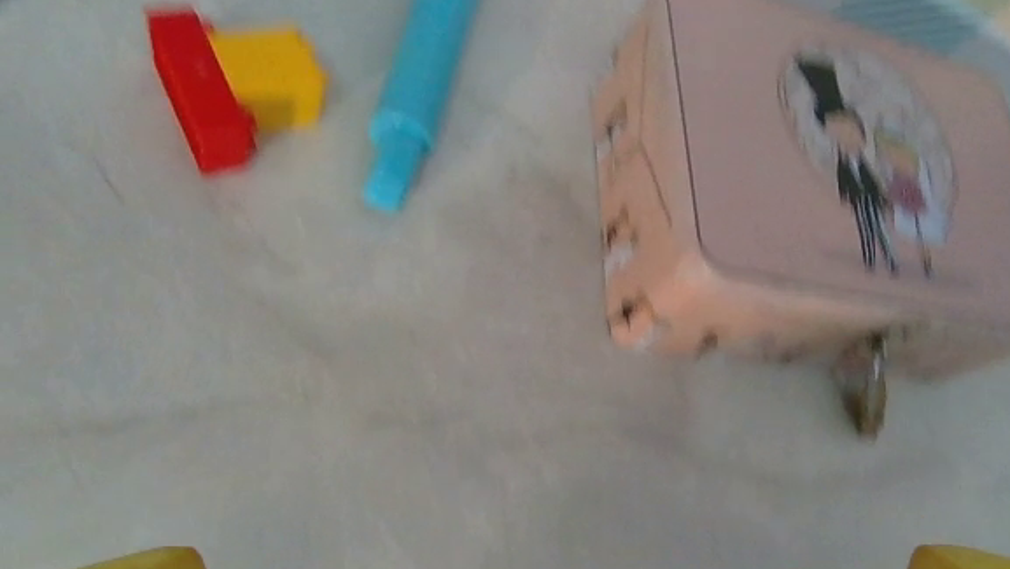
**Question:** Depth to the padlock, please. (Unit: cm) Answer in JSON.
**Answer:** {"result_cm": 37.2}

**Question:** Tell me how wide the yellow block at (272,77) is. (Unit: cm) Answer in JSON.
**Answer:** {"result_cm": 3.9}

**Question:** Between the red block at (196,90) and the blue marker, which is at greater depth? Answer in JSON.
**Answer:** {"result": "blue marker"}

